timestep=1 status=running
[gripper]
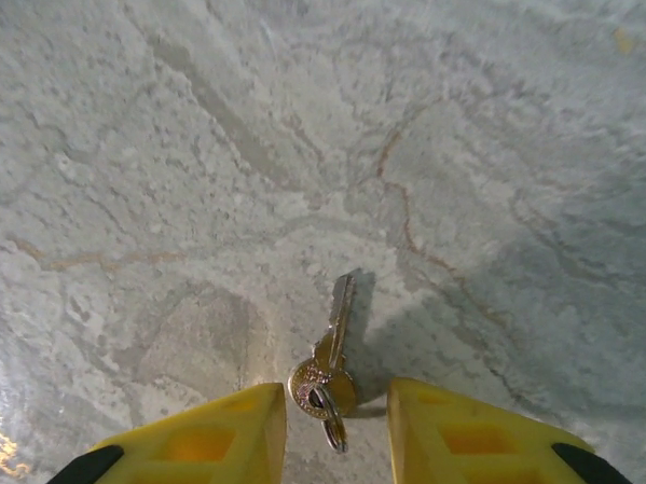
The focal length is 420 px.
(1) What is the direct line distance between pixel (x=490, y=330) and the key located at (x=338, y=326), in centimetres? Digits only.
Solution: 3.3
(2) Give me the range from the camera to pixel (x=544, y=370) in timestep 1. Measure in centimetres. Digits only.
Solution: 9.0
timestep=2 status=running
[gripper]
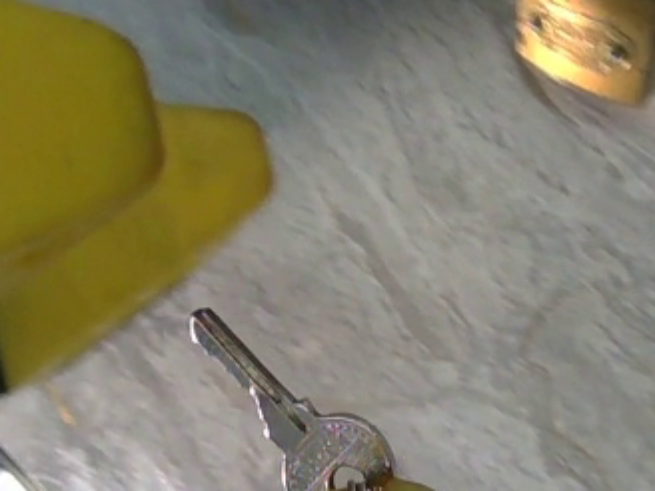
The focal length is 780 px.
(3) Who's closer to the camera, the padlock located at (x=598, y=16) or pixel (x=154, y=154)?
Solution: pixel (x=154, y=154)
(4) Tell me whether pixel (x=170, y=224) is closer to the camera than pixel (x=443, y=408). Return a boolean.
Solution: true
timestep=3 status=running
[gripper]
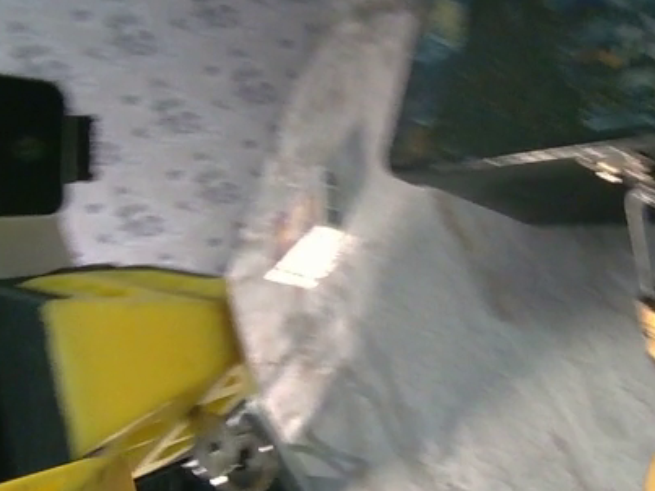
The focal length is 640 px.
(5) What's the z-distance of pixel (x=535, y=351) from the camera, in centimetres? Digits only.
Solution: 28.5
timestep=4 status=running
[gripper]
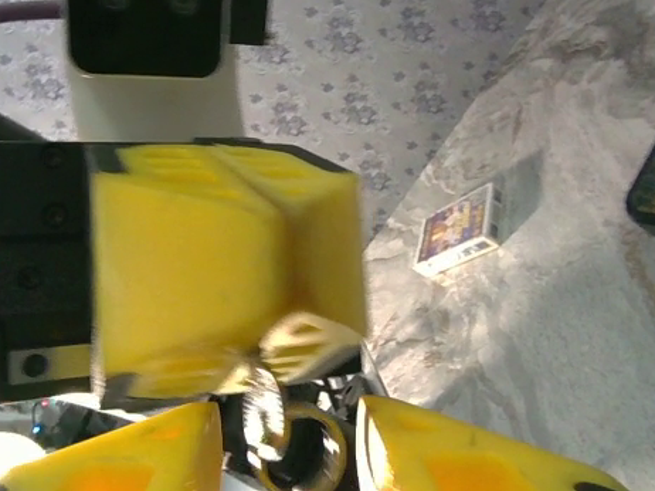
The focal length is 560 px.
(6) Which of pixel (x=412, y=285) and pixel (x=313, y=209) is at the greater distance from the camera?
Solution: pixel (x=412, y=285)
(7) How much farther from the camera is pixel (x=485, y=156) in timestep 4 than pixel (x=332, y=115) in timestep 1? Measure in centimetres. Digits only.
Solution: 46.9
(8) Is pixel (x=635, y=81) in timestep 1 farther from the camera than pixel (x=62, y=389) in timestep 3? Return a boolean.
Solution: false
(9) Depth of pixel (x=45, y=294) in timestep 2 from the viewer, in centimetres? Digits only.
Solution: 13.8
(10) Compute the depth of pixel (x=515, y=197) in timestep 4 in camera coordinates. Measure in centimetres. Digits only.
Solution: 48.3
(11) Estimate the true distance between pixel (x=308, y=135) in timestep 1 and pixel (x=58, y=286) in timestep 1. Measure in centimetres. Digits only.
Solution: 7.3
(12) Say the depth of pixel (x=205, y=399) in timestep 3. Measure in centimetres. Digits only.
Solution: 14.9
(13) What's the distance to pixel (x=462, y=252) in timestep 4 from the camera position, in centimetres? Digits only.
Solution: 48.7
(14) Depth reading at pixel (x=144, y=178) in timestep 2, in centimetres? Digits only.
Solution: 7.1
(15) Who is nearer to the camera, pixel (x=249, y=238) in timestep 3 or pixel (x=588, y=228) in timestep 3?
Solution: pixel (x=588, y=228) in timestep 3
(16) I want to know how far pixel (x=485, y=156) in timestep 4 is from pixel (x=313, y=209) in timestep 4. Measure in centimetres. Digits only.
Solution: 50.7
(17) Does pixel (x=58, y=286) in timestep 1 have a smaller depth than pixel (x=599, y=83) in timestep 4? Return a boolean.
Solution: true
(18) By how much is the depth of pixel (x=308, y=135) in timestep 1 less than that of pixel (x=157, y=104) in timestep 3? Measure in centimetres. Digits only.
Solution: 56.9
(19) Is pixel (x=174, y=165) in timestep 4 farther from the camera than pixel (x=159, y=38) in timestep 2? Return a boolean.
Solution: false
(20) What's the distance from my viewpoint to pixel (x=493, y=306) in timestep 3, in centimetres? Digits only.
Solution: 31.9
